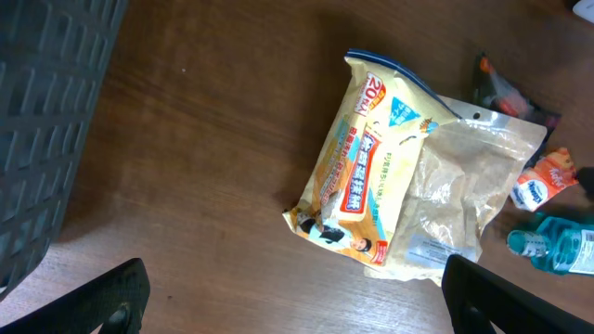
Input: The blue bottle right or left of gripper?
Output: Right
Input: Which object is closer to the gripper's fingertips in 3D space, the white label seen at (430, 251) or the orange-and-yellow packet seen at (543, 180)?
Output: The white label
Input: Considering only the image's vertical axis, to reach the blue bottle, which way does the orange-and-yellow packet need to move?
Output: Down
